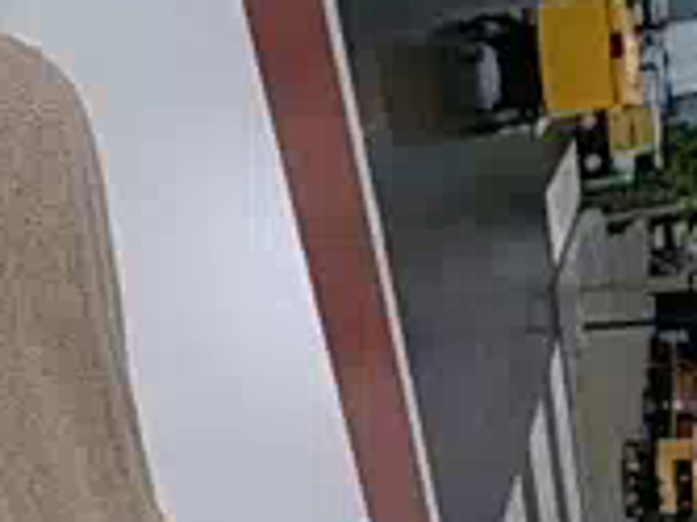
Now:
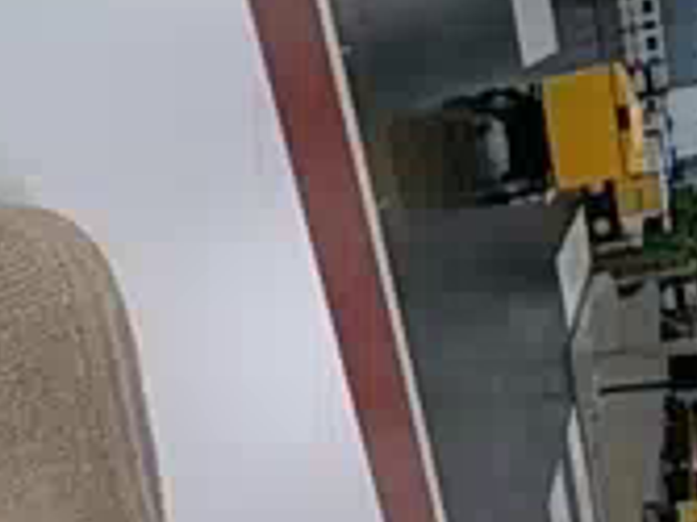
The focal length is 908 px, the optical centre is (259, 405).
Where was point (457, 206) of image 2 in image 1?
[441, 137]
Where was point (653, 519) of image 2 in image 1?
[632, 457]
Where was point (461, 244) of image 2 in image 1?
[448, 172]
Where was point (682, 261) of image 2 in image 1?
[672, 198]
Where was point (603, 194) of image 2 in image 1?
[594, 127]
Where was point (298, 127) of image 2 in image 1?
[283, 42]
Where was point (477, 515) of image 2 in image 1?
[457, 445]
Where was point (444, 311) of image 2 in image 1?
[429, 239]
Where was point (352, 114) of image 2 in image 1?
[340, 32]
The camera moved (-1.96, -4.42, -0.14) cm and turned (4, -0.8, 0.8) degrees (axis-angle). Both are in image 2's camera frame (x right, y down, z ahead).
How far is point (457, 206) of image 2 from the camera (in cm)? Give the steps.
Match in image 1: (441, 137)
Lens distortion: small
With the camera's turn undone = (441, 137) rotated by (-4, 0.8, -0.8) degrees = (448, 201)
Shift in x = 448 - 457 = -9 px, too small to triangulate
Estimated depth: about 421.6 cm
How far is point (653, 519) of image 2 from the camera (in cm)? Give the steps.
Match in image 1: (632, 457)
Lens distortion: small
With the camera's turn undone = (632, 457) rotated by (-4, 0.8, -0.8) degrees = (650, 516)
Shift in x = 650 - 653 = -3 px, too small to triangulate
Estimated depth: about 883.4 cm
